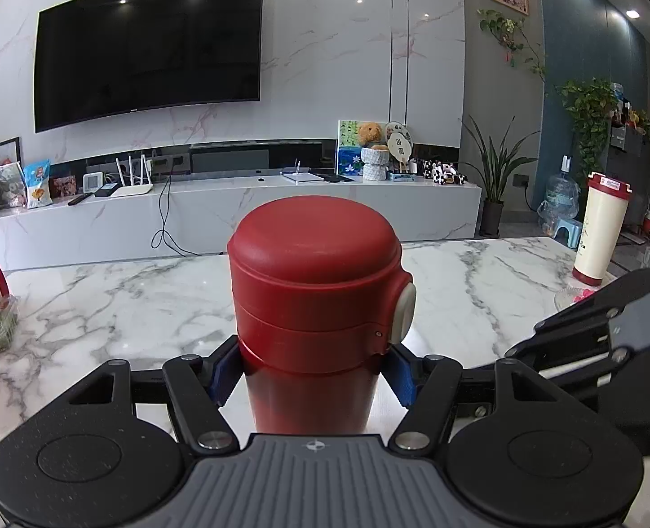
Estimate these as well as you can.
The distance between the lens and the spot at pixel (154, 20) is 112 cm.
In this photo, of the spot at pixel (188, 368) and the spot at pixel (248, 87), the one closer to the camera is the spot at pixel (188, 368).
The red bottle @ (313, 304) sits 9 cm from the camera.
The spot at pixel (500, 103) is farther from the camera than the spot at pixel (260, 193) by 35 cm.
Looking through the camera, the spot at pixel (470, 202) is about 175 cm away.
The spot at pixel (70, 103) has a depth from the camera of 116 cm.
